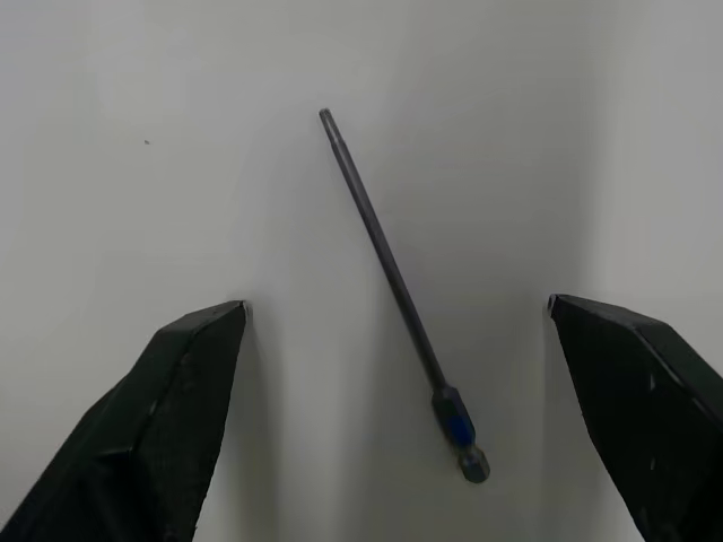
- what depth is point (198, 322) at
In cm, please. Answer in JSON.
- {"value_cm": 8.1}
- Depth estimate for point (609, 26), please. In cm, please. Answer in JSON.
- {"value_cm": 10.1}
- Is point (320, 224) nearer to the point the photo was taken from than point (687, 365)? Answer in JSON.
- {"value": false}
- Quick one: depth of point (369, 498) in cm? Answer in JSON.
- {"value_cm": 10.5}
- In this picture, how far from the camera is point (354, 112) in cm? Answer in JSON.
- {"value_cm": 10.1}
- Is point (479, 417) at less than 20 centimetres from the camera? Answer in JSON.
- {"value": true}
